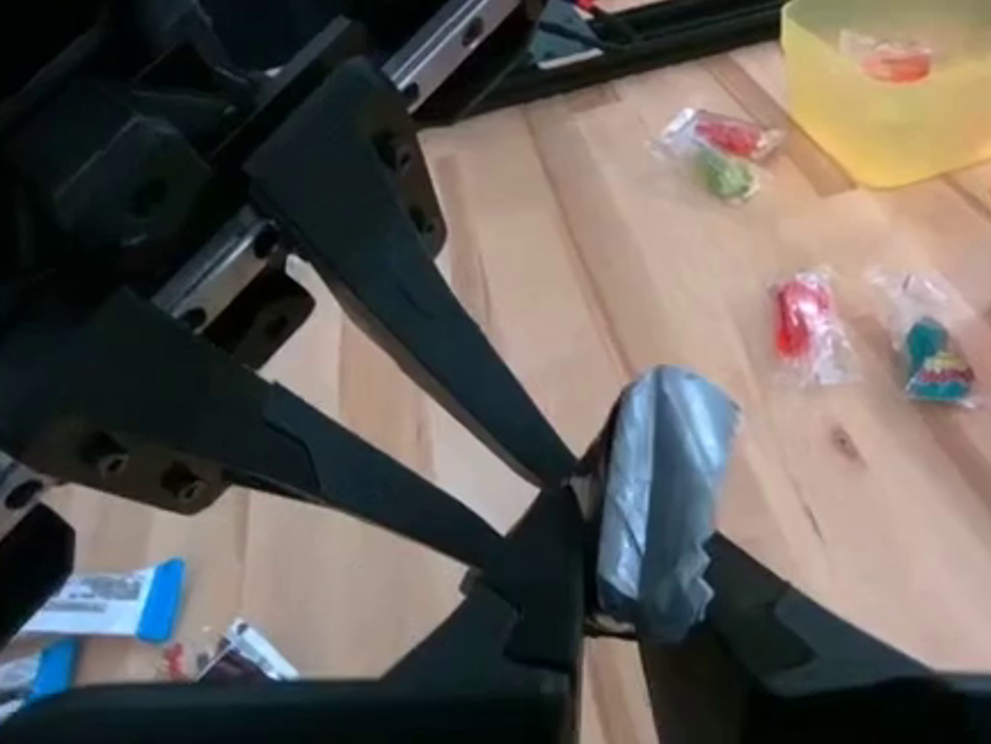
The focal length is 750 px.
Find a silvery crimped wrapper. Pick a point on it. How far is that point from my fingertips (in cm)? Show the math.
Where the fingertips would meet: pixel (630, 534), depth ~ 10.9 cm
Silvery crimped wrapper: pixel (653, 536), depth ~ 7.9 cm
Ahead = object depth - fingertip depth = 7.9 - 10.9 = -3.0 cm
Right of the fingertips ~ -0.1 cm
Down from the fingertips ~ -0.5 cm
Distance = sqrt(ahead**2 + right**2 + down**2) = sqrt((-3.0)**2 + (-0.1)**2 + (-0.5)**2) = 3.0 cm
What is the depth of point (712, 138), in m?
0.466
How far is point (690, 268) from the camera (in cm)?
40.1
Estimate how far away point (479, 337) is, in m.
0.122
